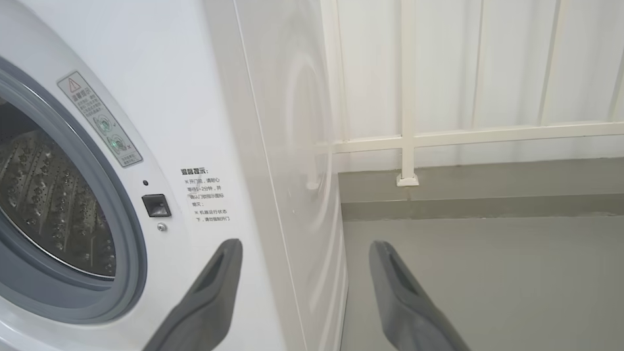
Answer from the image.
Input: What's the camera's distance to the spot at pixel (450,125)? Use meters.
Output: The spot at pixel (450,125) sits 1.012 meters from the camera.
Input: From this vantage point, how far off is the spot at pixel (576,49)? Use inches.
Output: The spot at pixel (576,49) has a depth from the camera of 34.0 inches.
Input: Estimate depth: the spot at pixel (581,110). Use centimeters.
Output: The spot at pixel (581,110) appears at a camera distance of 91.9 centimeters.
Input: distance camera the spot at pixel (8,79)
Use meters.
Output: The z-distance from the camera to the spot at pixel (8,79) is 0.239 meters.
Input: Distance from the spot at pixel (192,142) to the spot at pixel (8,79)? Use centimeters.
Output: In the real scene, the spot at pixel (8,79) and the spot at pixel (192,142) are separated by 16.7 centimeters, point to point.
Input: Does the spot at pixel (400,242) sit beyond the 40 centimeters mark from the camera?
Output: yes
